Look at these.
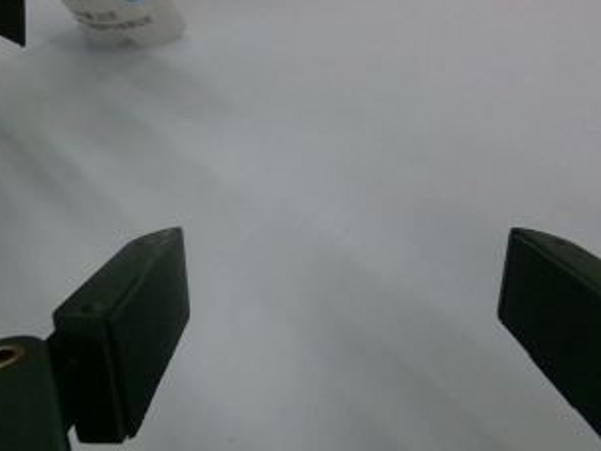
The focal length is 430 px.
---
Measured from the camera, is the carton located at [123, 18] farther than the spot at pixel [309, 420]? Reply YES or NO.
YES
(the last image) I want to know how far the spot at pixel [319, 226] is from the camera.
Roughly 19.9 centimeters
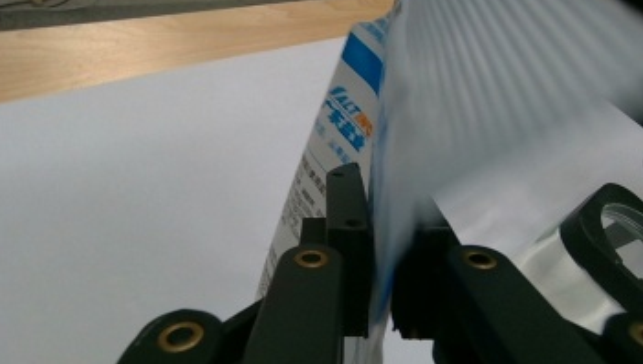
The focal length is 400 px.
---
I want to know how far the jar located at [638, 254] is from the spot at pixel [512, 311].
Roughly 23.3 centimeters
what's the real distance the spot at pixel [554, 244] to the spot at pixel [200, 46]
Roughly 32.0 centimeters
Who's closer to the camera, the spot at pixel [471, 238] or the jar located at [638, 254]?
The jar located at [638, 254]
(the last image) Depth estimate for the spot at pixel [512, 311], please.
Roughly 5.9 centimeters
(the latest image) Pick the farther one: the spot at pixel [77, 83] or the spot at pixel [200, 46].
The spot at pixel [200, 46]
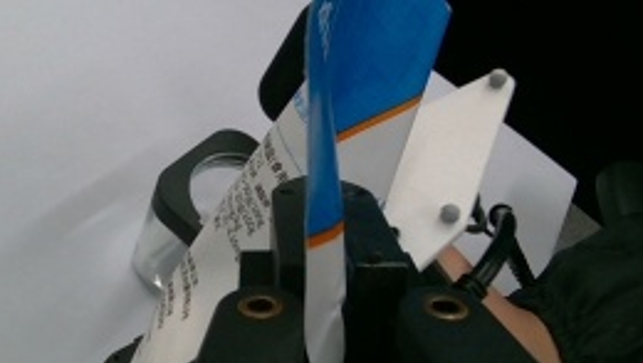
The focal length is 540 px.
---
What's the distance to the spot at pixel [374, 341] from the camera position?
Roughly 8.2 centimeters
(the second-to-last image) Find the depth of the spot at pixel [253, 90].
Roughly 31.7 centimeters
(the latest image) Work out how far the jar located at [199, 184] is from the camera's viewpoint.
Roughly 27.7 centimeters
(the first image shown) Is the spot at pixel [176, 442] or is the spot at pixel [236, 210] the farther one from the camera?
The spot at pixel [236, 210]
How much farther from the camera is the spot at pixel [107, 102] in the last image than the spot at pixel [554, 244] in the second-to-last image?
15.5 centimeters
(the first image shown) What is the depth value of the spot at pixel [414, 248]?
Roughly 18.6 centimeters
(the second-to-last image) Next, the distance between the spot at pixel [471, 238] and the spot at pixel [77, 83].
Roughly 31.0 centimeters
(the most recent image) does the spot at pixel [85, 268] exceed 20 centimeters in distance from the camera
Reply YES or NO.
YES
